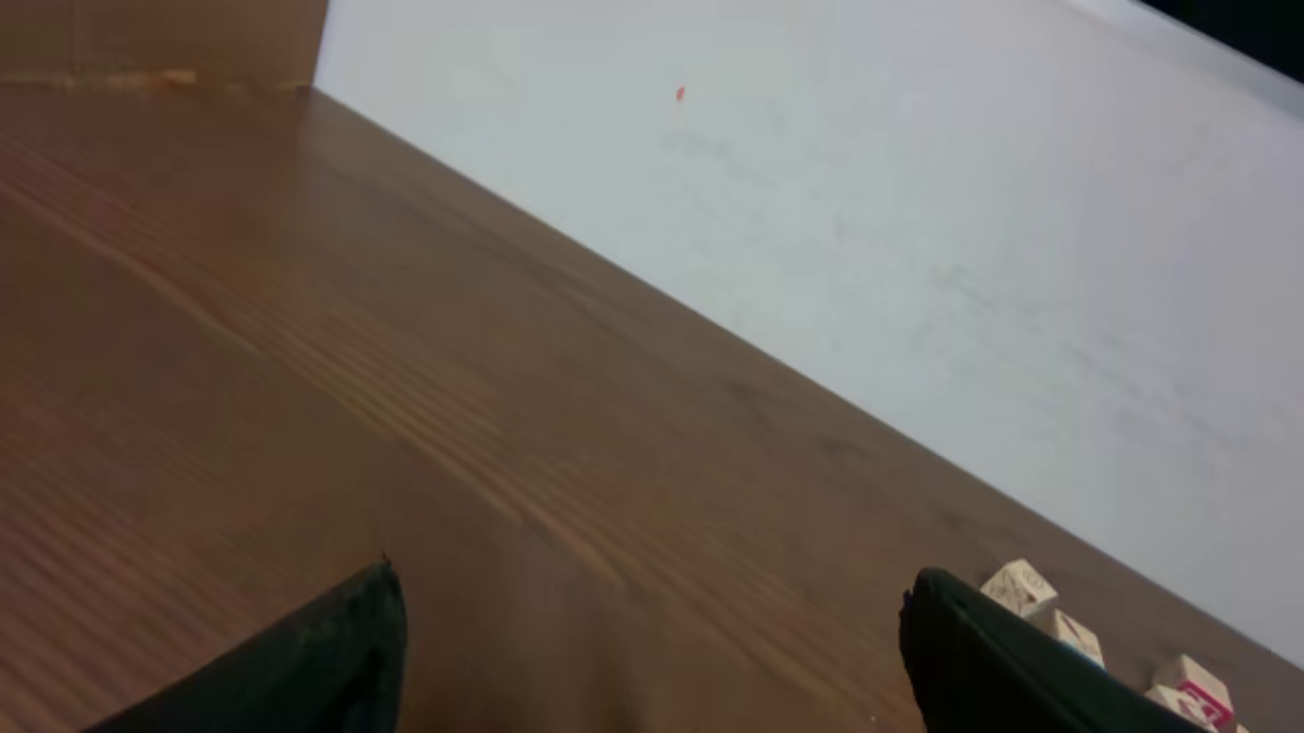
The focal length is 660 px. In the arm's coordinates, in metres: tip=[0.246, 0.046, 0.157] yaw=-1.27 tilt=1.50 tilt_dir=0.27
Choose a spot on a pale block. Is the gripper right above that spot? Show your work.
Pale block: pixel (1015, 587)
Going straight down, the gripper lands: below the image
Offset right in the image ≈ 0.333 m
Offset up in the image ≈ 0.238 m
Image right, in the arm's axes = (cos(yaw), sin(yaw)) = (cos(-1.27), sin(-1.27)) = (0.296, -0.955)
Image up, in the arm's axes = (-sin(yaw), cos(yaw)) = (0.955, 0.296)
Move = offset right × image right + offset up × image up = 0.333 × (0.296, -0.955) + 0.238 × (0.955, 0.296) = (0.326, -0.248) m
Goal = tip + move = (0.246, 0.046) + (0.326, -0.248) = (0.572, -0.202) m
Length of the move = √(0.326² + (-0.248)²) = 0.410 m
Lined up (within 0.02 m)? 0.410 ≥ 0.02, so no
